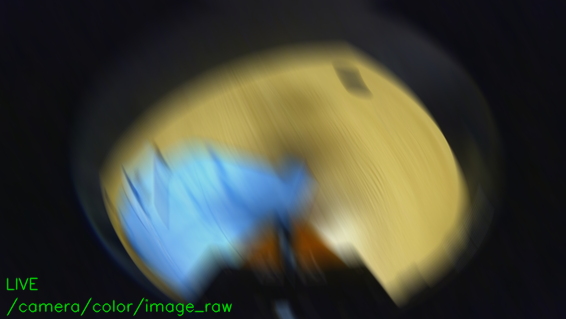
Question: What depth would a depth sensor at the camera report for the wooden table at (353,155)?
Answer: 15.0 centimeters.

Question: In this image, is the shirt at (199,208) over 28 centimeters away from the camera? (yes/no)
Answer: No.

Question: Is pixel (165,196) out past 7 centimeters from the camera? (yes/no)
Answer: Yes.

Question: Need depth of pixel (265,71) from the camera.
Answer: 21.3 centimeters.

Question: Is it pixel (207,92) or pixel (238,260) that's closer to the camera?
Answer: Pixel (238,260).

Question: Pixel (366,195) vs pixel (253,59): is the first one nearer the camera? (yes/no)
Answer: Yes.

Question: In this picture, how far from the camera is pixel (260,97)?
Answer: 19.0 centimeters.

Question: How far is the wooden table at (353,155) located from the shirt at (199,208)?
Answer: 20.1 centimeters.

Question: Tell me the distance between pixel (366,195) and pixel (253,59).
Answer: 33.8 centimeters.

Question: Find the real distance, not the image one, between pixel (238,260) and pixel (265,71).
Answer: 30.2 centimeters.

